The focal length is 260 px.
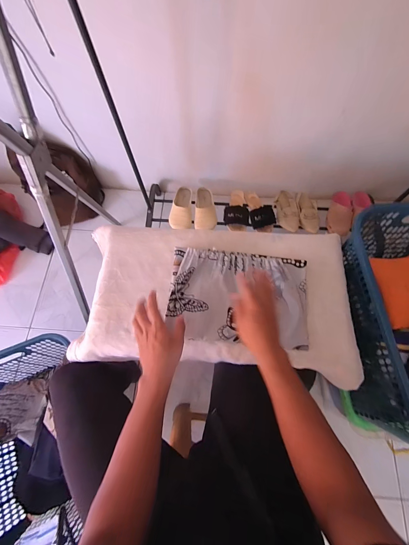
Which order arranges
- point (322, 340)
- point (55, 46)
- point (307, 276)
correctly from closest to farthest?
point (322, 340) < point (307, 276) < point (55, 46)

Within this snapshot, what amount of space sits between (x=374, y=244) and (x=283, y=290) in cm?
37.1

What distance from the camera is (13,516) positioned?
2.802ft

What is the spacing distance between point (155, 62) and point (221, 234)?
0.594 m

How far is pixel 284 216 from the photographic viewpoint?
117.0 centimetres

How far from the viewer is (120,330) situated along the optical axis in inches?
23.52

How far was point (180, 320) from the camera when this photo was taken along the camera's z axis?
1.715 ft

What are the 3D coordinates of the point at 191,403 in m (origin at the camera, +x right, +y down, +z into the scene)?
(-0.051, 0.533, 1.040)

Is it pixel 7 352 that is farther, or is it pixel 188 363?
pixel 188 363

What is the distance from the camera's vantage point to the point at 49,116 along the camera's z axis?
100.9 cm

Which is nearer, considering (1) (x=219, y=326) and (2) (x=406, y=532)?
(1) (x=219, y=326)

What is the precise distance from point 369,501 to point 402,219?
2.089 feet

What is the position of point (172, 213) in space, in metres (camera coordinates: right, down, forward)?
(-0.145, -0.272, 1.174)

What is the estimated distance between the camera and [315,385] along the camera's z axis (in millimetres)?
1075

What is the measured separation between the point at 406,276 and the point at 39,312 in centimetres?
144.4

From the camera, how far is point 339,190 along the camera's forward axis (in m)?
1.245

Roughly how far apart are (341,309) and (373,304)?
7.1 cm

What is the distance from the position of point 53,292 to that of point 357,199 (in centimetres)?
149.6

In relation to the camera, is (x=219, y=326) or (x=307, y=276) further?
(x=307, y=276)

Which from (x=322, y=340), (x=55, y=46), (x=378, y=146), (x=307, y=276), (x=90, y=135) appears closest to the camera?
(x=322, y=340)

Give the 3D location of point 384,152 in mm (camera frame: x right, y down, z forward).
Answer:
(693, -463, 990)

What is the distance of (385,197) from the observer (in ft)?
3.624

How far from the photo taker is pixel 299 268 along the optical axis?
62.9 centimetres
